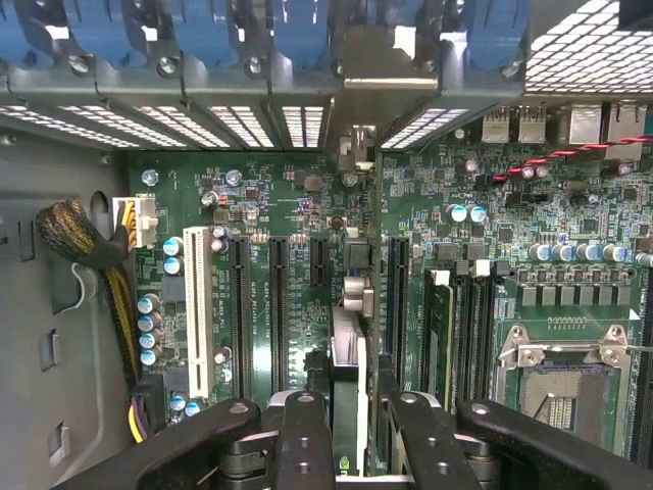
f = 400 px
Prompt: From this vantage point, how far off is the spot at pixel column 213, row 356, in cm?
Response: 21.0

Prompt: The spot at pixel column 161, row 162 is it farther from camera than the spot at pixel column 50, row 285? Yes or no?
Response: Yes

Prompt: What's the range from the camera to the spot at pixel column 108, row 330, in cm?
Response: 19.4

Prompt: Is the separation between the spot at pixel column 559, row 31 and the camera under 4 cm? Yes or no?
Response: No

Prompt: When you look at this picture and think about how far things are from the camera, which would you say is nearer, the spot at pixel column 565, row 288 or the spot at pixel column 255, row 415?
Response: spot at pixel column 255, row 415

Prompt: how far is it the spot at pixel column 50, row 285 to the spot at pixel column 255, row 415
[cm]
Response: 10.6

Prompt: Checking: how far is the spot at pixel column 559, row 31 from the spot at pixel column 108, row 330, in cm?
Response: 21.4

